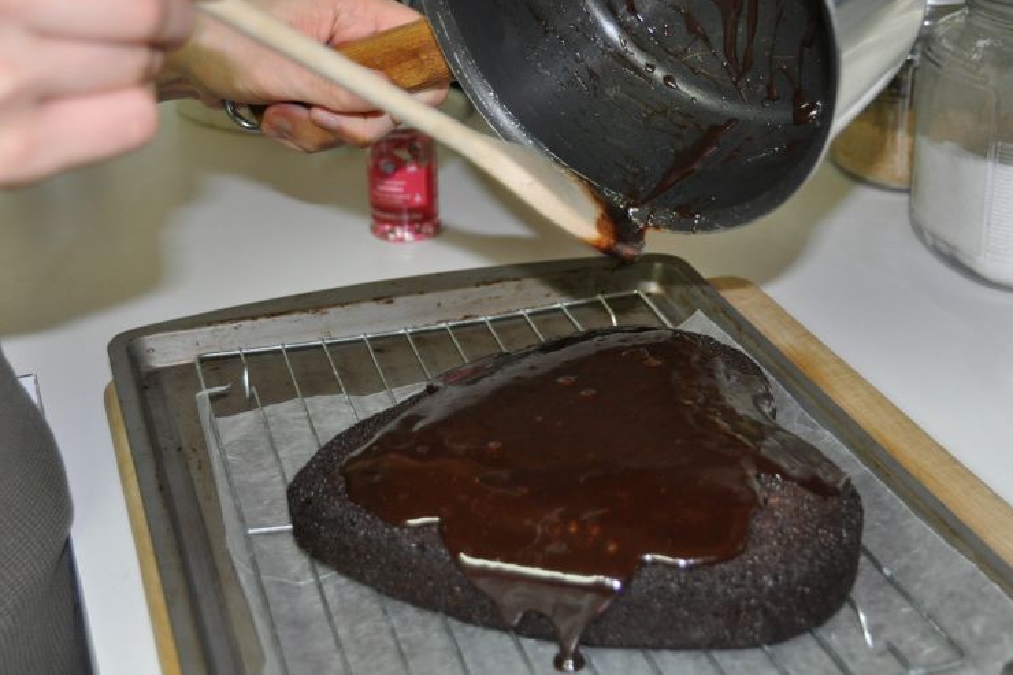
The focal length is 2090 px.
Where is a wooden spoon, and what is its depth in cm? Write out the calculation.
Position in the image: (441, 128)
Endpoints: (199, 4), (634, 255)
Apparent span = sqrt((634 - 199)^2 + (255 - 4)^2) = 502 px
Real span: about 20.6 cm
Depth = focal length * real span / apparent span = 2090 * 20.6 / 502 = 85.8 cm
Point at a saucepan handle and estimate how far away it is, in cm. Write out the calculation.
Position in the image: (381, 56)
Endpoints: (227, 114), (438, 45)
Apparent span = sqrt((438 - 227)^2 + (114 - 45)^2) = 222 px
Real span: about 10.1 cm
Depth = focal length * real span / apparent span = 2090 * 10.1 / 222 = 95.1 cm
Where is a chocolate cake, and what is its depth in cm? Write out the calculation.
Position in the image: (589, 500)
Endpoints: (293, 484), (860, 512)
Apparent span = sqrt((860 - 293)^2 + (512 - 484)^2) = 568 px
Real span: about 23.4 cm
Depth = focal length * real span / apparent span = 2090 * 23.4 / 568 = 86.1 cm
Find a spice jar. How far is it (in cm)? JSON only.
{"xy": [895, 106], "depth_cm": 118.4}
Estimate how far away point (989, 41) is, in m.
1.06
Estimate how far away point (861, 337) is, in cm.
105.7
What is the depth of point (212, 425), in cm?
95.5
